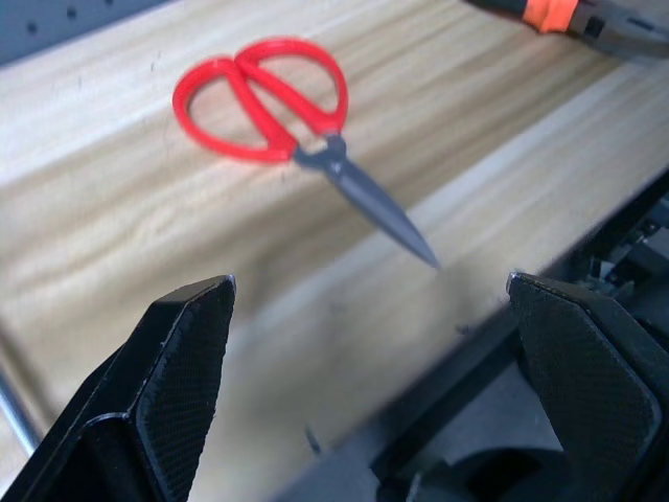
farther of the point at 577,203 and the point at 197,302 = The point at 577,203.
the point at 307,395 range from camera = 13.9 cm.
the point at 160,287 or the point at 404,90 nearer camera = The point at 160,287.
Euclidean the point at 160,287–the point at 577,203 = 17.6 cm.
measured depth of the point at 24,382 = 14.2 cm.
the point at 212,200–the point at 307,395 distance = 9.5 cm.
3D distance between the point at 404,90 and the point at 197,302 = 17.6 cm.
